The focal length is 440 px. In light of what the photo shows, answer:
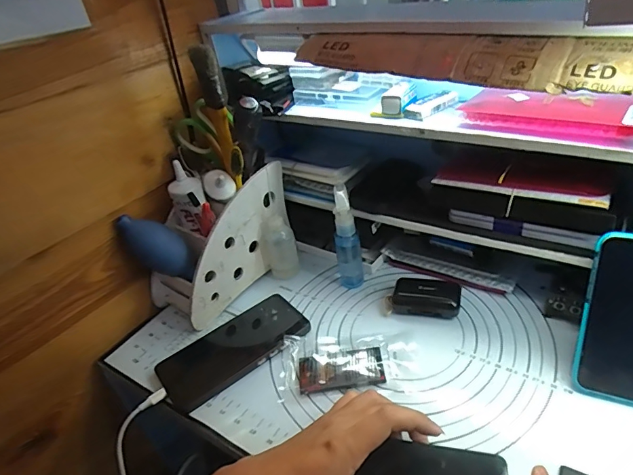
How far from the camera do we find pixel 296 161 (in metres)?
0.588

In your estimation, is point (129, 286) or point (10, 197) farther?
point (129, 286)

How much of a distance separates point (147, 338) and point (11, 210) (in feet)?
0.671

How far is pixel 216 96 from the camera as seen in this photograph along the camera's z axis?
45.1cm

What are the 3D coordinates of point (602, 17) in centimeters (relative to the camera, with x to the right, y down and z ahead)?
(16.2, -12.5, 23.7)

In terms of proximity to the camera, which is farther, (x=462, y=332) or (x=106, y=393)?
(x=106, y=393)

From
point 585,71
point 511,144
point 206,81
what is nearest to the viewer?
point 585,71

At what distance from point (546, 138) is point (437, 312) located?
0.714 ft

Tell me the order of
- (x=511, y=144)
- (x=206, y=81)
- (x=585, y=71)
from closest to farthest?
(x=585, y=71) → (x=511, y=144) → (x=206, y=81)

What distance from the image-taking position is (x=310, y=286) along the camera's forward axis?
0.574m

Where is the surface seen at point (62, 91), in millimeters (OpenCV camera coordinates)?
(-231, -133, 415)

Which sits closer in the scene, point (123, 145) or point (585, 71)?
point (585, 71)

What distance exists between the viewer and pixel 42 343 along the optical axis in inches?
18.28

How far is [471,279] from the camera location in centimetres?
51.2

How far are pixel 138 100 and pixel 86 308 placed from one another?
9.07 inches

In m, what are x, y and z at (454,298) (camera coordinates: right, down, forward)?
(0.155, 0.069, 0.482)

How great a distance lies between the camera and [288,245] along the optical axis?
22.73 inches

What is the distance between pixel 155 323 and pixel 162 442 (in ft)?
0.577

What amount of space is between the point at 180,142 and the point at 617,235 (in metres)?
0.459

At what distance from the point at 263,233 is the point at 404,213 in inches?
7.11

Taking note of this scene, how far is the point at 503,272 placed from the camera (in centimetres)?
51.3

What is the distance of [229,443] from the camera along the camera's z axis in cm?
41.2

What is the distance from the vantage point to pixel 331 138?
1.932 ft
